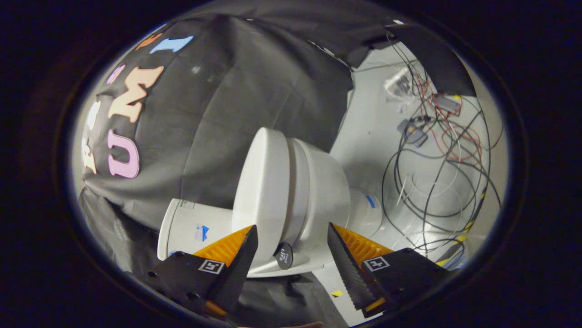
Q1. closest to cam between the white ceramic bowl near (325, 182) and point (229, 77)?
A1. The white ceramic bowl near (325, 182).

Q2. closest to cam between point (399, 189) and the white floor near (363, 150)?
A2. Point (399, 189).

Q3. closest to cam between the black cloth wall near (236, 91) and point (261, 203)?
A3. Point (261, 203).

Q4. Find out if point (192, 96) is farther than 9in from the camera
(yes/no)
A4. Yes.

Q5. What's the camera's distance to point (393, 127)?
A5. 408mm.

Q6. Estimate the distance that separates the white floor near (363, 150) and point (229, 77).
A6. 724mm.

